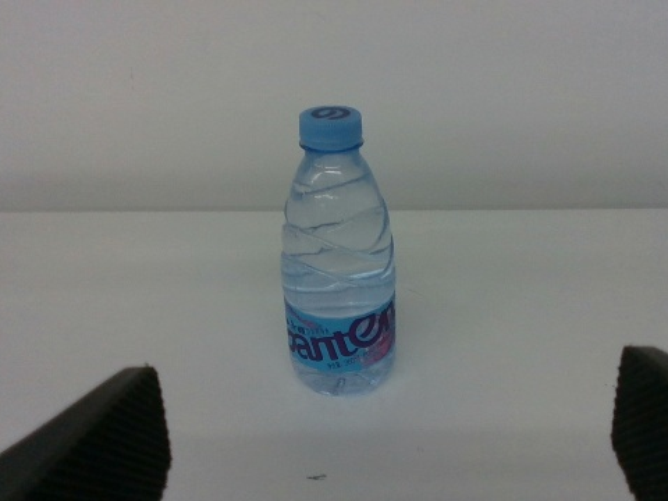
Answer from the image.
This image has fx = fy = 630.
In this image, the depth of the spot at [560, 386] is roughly 37.2 centimeters.
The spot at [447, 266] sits 49.5 centimeters from the camera.
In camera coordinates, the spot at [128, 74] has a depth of 58.0 centimeters.
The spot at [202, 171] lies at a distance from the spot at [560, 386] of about 39.7 centimeters.
